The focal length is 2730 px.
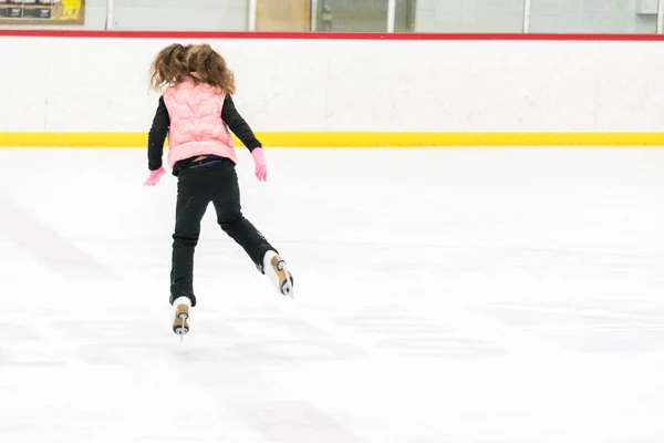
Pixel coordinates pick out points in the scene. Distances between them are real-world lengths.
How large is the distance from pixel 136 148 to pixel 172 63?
1192 cm

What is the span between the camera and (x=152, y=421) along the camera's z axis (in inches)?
248

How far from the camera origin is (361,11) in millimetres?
20999

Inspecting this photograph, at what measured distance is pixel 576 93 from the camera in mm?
21318

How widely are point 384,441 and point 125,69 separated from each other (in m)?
14.0

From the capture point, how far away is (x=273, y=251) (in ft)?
27.3

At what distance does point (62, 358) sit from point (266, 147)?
1256cm

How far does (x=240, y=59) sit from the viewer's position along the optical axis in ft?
66.6

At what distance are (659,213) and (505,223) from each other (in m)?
1.30

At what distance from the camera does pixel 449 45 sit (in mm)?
20985

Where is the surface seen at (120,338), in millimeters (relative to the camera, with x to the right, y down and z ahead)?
(-637, 351, 8199)

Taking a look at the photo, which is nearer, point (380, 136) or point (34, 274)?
point (34, 274)

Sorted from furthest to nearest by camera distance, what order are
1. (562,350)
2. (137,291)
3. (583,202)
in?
(583,202) → (137,291) → (562,350)

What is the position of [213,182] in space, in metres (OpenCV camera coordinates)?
(-0.35, -0.12, 8.02)

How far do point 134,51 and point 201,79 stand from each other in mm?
12030

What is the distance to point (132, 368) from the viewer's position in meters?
7.41

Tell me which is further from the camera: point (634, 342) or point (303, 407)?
point (634, 342)

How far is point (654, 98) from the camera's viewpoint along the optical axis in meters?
21.4

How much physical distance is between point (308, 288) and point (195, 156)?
2.09 meters

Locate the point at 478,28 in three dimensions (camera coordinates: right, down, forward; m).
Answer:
(1.15, -1.52, 21.43)

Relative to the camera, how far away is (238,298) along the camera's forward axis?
9.57 metres

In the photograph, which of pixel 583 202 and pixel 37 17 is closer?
pixel 583 202

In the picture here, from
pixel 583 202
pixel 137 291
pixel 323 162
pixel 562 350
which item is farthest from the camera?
pixel 323 162
